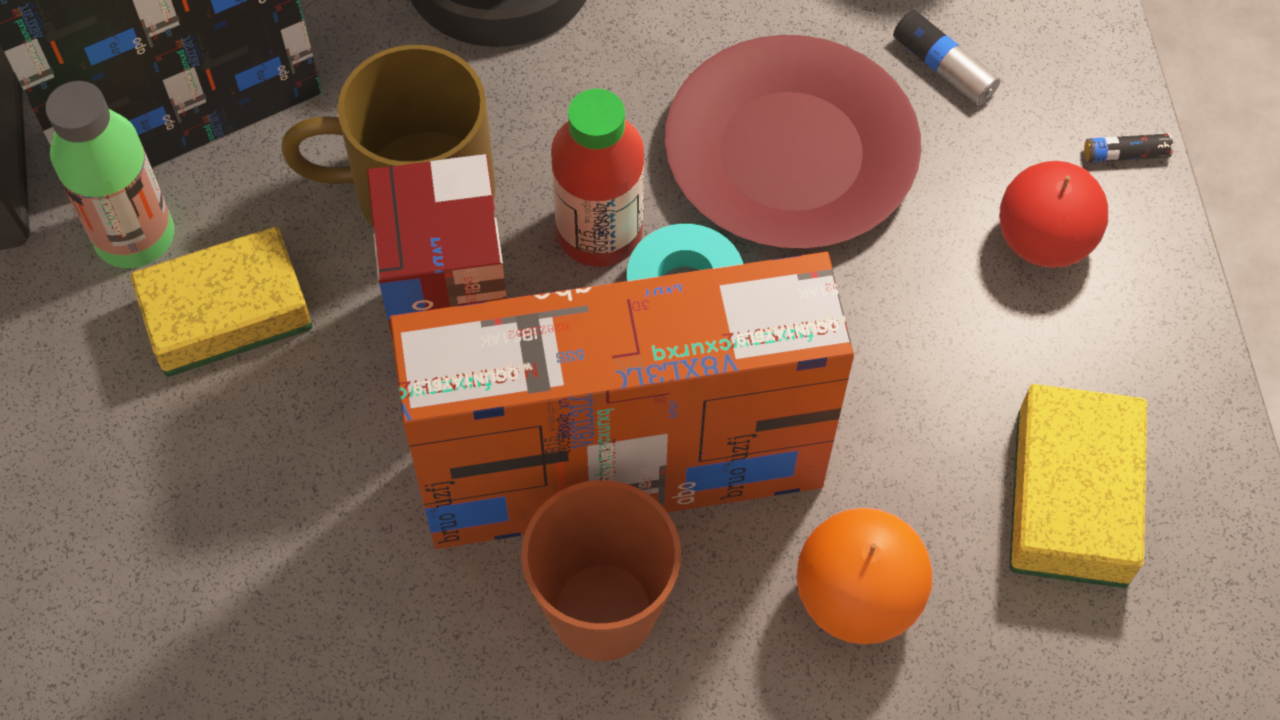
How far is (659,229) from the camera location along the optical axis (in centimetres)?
105.7

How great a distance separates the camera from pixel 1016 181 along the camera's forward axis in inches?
41.13

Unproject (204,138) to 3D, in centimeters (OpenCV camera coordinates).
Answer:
(-25.9, -13.2, 109.9)

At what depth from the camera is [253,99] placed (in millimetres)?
1093

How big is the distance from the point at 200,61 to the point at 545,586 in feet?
1.187

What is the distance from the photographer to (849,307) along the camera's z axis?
1.056 m

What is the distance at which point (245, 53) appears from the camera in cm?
105.6

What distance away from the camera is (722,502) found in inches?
39.26

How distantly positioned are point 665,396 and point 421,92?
0.298 metres

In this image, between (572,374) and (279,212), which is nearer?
(572,374)

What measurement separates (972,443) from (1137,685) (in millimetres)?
156

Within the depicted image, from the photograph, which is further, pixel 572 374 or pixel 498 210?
pixel 498 210

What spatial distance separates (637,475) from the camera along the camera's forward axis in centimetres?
94.6

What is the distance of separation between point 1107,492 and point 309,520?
424mm

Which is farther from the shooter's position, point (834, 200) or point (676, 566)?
point (834, 200)

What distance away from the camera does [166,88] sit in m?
1.046

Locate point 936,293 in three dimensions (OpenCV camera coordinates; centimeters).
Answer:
(17.0, -3.8, 106.1)

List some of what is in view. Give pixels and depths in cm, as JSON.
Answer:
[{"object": "box", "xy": [435, 235], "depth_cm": 93.3}]
